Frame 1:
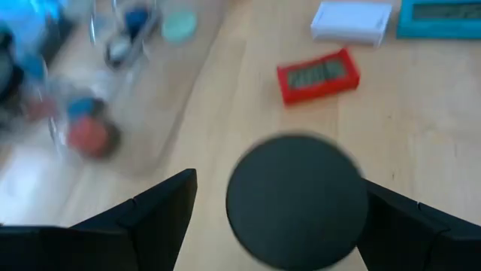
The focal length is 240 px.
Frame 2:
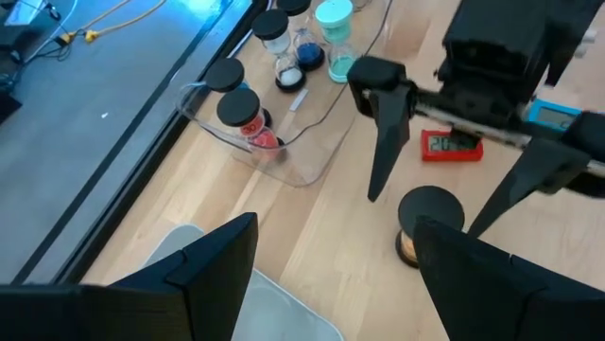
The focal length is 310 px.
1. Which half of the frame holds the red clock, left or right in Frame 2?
Right.
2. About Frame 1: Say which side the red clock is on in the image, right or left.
Right.
